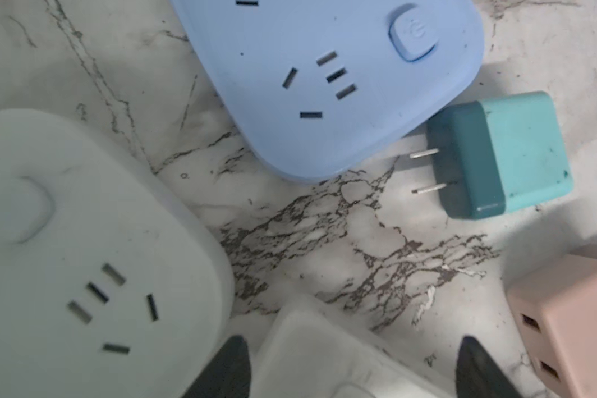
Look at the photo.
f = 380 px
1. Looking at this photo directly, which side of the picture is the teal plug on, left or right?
right
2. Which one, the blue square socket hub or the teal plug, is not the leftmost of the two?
the teal plug
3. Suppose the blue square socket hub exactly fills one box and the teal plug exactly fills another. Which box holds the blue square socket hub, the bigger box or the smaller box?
the bigger box
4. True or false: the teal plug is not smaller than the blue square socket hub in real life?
false
